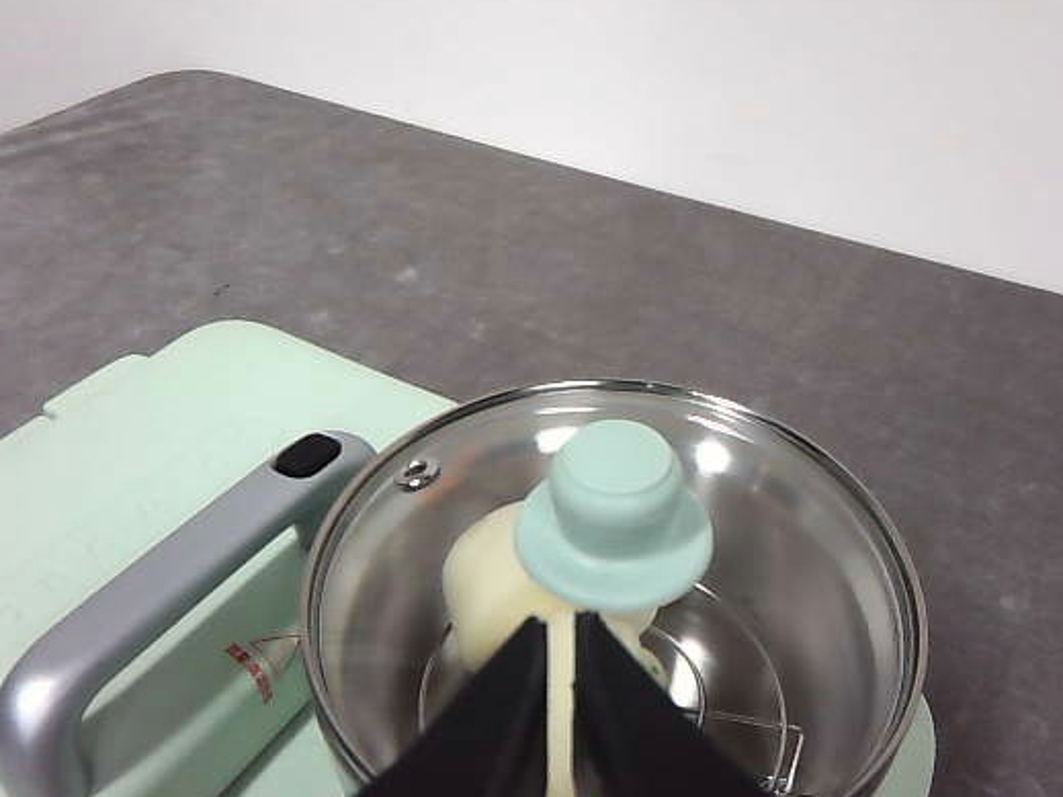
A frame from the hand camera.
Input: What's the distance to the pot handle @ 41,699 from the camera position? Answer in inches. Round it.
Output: 9 inches
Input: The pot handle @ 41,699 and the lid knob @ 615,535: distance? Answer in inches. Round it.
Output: 6 inches
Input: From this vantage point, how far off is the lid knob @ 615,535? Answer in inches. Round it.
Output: 8 inches
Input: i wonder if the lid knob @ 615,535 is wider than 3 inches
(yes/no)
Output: no
